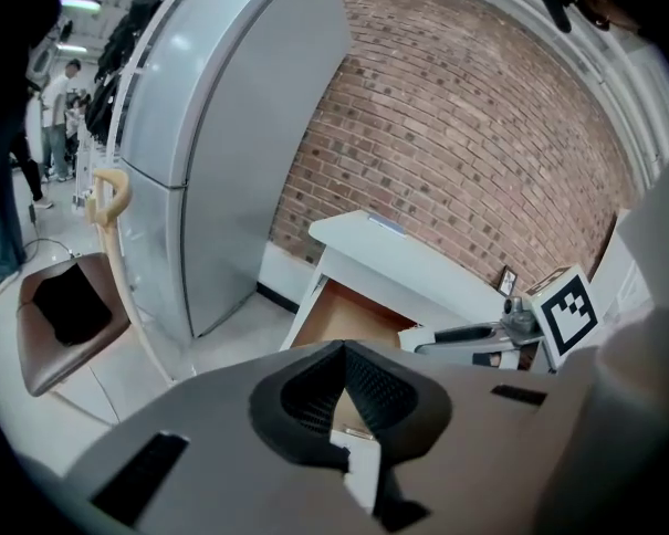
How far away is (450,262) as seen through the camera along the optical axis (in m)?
0.655

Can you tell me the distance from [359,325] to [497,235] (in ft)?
2.747

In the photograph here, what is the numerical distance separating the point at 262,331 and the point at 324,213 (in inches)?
28.01

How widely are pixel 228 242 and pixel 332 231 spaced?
1.725 ft

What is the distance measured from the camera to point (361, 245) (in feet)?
0.860

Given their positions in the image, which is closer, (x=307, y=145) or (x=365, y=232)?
(x=365, y=232)

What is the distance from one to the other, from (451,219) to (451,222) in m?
0.016

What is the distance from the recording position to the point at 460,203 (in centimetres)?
63.1

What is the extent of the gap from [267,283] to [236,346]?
42.9cm

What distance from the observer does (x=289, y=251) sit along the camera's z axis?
946mm

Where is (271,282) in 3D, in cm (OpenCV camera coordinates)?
(-39.9, 9.6, 102.8)

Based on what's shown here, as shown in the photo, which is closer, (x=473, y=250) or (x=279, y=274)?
(x=473, y=250)

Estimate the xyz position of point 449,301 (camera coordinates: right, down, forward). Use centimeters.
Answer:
(18.2, 5.5, 23.1)

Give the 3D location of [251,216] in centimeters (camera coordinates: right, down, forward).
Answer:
(-34.6, -21.1, 64.1)

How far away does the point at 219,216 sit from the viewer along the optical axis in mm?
473

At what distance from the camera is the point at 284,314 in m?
1.019

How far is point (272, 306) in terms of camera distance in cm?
102.0

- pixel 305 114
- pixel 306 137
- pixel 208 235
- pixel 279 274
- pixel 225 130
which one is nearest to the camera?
pixel 225 130

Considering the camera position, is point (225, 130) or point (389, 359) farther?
point (225, 130)

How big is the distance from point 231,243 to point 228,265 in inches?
4.25

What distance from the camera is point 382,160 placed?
25.79 inches

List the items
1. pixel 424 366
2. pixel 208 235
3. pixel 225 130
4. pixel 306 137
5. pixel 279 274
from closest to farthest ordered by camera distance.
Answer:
1. pixel 424 366
2. pixel 225 130
3. pixel 208 235
4. pixel 306 137
5. pixel 279 274

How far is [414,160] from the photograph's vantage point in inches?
24.37
